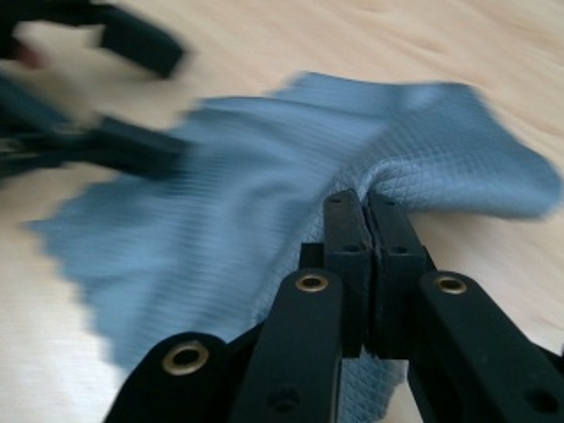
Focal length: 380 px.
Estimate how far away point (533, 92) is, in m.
0.221
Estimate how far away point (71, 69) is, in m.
0.203
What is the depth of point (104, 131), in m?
0.141
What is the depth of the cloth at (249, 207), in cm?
16.0
